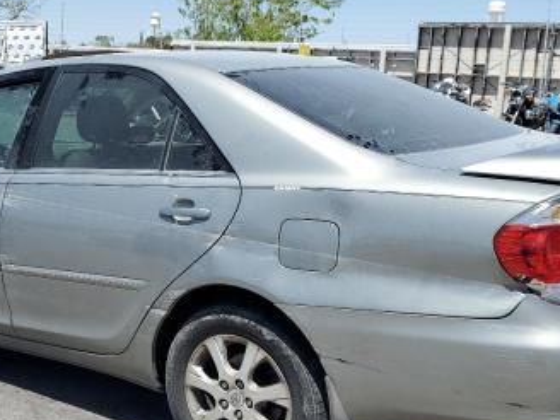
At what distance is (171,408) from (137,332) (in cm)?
34

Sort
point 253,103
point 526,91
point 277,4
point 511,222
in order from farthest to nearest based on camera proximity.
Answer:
point 277,4 → point 526,91 → point 253,103 → point 511,222

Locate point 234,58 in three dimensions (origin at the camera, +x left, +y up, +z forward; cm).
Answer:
(20, 66, 389)

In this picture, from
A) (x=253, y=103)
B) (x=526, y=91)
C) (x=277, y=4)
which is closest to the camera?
(x=253, y=103)

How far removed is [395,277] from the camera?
2.92m

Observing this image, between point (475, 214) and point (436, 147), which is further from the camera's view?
point (436, 147)

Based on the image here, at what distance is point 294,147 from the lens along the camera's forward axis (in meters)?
3.19

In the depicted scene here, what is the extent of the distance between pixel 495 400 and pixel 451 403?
143 mm

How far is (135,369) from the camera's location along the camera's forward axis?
3596 millimetres

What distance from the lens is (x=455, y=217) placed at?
2860mm

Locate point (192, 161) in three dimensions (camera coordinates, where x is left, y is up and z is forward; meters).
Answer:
(0.34, 0.19, 3.41)

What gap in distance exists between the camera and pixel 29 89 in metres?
4.00

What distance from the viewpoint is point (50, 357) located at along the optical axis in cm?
391

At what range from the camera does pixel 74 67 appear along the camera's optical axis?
3.93m

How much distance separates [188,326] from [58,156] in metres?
1.02

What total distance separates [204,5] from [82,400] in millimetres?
68194

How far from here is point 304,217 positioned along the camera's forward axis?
3.07m

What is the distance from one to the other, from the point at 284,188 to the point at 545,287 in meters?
0.92

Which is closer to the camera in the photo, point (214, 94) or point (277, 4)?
point (214, 94)

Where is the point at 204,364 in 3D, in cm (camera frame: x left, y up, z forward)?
(30, -60, 339)

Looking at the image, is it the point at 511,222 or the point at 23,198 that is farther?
the point at 23,198

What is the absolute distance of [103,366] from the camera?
3.71 meters

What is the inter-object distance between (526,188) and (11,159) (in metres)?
2.28
